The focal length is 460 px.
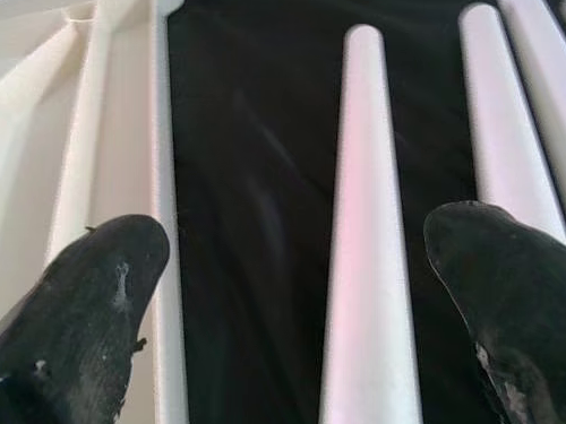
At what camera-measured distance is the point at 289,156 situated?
296 millimetres

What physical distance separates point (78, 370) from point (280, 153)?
24.7 centimetres

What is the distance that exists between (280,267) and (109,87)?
8.03 inches

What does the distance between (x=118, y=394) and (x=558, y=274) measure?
0.227ft

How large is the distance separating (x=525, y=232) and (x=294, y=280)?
0.522 ft

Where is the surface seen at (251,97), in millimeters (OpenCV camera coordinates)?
(-23, -86, 338)

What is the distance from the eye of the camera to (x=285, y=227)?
25.7 cm

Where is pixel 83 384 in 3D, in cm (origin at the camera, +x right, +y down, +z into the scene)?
(-2.7, 2.4, 6.2)

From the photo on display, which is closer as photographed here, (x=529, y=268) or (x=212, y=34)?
(x=529, y=268)

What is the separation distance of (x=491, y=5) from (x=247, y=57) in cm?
21.1

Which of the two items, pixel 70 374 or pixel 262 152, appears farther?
pixel 262 152

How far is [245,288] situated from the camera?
0.754ft

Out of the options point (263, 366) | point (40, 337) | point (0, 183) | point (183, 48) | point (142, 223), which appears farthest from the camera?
point (183, 48)

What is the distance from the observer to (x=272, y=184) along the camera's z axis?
0.28 meters

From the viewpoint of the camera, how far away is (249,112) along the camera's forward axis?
327 mm

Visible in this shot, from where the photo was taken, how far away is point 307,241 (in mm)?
249

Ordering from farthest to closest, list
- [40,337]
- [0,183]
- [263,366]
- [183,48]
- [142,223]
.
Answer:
[183,48] > [0,183] > [263,366] > [142,223] > [40,337]

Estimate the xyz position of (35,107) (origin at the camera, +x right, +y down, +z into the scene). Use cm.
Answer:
(-19.0, -8.0, 33.5)

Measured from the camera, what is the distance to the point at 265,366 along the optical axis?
0.20 meters

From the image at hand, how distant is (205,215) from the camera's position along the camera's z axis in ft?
0.87

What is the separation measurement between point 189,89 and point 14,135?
13.3cm

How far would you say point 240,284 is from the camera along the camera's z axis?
23.2 cm

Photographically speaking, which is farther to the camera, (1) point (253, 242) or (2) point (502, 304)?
(1) point (253, 242)
